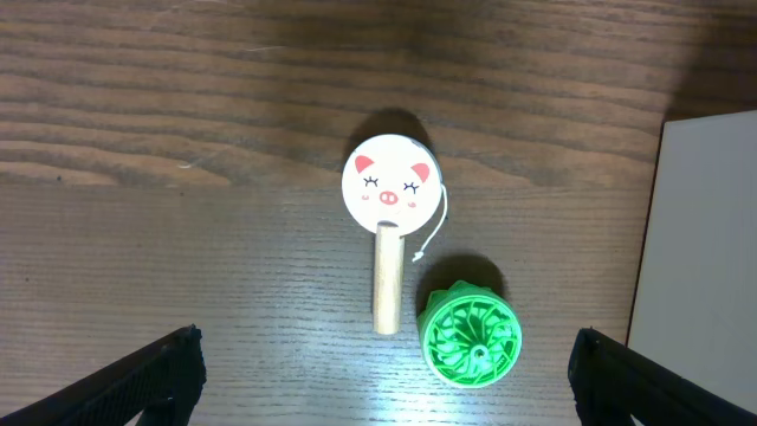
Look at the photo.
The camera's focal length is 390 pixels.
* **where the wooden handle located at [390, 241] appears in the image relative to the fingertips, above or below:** above
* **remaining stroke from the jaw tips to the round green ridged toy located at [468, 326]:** 7.6 centimeters
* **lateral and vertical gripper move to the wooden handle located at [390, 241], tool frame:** right 0.5 centimeters; down 2.4 centimeters
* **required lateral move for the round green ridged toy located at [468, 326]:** right
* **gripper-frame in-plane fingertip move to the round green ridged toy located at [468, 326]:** right 4.4 centimeters; down 6.2 centimeters
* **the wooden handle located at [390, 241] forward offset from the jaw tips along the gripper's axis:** 9.5 centimeters
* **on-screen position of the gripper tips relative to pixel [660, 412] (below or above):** above
